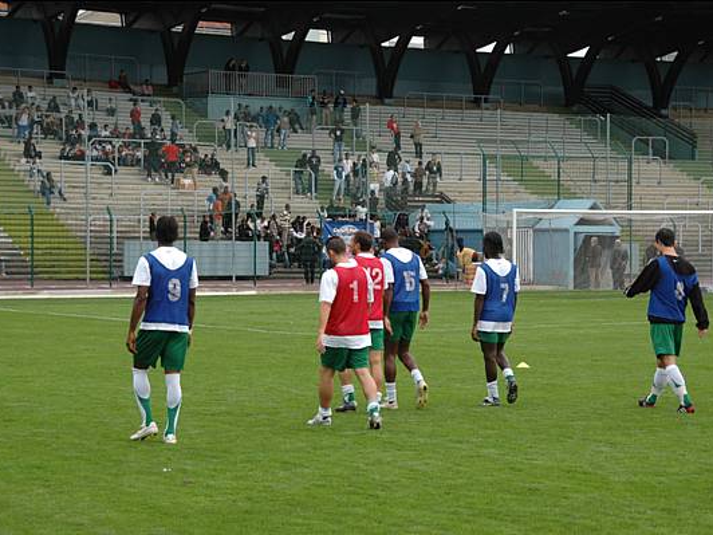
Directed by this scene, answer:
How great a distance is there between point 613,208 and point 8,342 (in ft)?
97.3

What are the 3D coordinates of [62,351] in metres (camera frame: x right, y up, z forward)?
(-4.31, -1.24, 20.98)

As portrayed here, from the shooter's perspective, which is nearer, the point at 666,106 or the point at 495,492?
the point at 495,492

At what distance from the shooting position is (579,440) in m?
12.3

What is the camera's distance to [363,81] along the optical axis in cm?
6888

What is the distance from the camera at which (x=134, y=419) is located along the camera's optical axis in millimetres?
13553

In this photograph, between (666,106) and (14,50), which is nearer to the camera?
(14,50)

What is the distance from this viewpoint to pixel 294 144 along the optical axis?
5471cm

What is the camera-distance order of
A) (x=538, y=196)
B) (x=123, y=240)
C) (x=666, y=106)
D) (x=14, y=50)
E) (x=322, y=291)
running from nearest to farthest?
(x=322, y=291)
(x=123, y=240)
(x=538, y=196)
(x=14, y=50)
(x=666, y=106)

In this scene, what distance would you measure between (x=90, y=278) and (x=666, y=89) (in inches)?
1552

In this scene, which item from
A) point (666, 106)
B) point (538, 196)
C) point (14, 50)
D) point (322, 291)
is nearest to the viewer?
point (322, 291)

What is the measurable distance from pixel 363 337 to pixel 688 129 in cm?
5655

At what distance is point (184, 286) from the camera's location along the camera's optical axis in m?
11.9

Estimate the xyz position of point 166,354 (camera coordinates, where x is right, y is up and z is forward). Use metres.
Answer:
(-1.58, -0.72, 11.91)

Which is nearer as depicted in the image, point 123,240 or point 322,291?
point 322,291

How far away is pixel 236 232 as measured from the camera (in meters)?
44.4

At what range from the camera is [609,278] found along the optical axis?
140 feet

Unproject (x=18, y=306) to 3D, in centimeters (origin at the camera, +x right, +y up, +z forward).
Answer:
(-782, -90, 3309)

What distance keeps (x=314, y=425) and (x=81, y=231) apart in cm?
3229

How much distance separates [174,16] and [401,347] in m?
49.2

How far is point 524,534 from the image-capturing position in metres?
8.59

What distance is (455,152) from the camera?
2265 inches

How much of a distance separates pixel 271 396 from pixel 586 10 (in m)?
50.5
